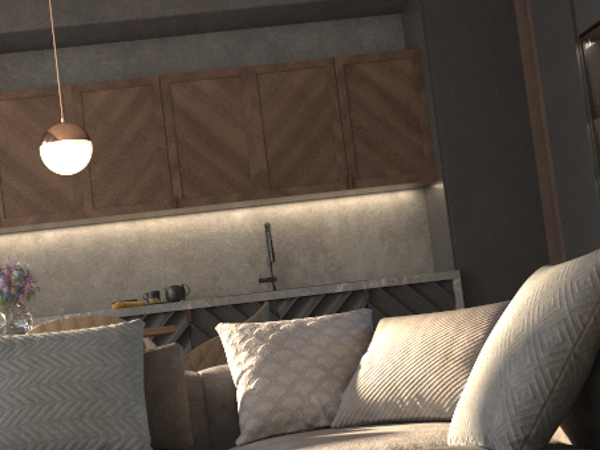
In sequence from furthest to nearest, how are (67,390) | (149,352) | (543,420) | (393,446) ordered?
(149,352), (67,390), (393,446), (543,420)

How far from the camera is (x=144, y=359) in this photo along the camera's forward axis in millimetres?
3608

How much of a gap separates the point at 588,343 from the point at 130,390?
1.51 metres

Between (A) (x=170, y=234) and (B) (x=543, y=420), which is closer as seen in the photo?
(B) (x=543, y=420)

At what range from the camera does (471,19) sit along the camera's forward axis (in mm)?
7630

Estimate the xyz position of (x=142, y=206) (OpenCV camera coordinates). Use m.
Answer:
(-1.00, -0.12, 7.37)

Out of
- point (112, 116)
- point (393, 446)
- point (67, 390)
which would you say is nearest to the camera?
point (393, 446)

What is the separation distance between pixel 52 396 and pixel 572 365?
5.28 feet

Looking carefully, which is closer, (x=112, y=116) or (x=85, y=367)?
(x=85, y=367)

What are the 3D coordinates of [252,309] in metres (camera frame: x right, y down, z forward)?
(-0.29, 0.52, 7.18)

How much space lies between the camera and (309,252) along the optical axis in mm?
7842

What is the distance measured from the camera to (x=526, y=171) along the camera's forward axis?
298 inches

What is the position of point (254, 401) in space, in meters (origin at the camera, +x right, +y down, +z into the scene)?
(-0.14, 0.53, 3.52)

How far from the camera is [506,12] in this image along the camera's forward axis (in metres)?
7.66

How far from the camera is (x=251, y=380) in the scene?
141 inches

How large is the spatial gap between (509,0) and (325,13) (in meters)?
1.17

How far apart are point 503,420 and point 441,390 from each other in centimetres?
93

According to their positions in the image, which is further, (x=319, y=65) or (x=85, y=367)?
(x=319, y=65)

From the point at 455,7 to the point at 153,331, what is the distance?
3.70 m

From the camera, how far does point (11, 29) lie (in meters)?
7.25

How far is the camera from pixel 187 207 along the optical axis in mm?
7426

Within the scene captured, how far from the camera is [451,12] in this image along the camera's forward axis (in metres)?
7.62

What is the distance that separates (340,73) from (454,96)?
2.42 feet
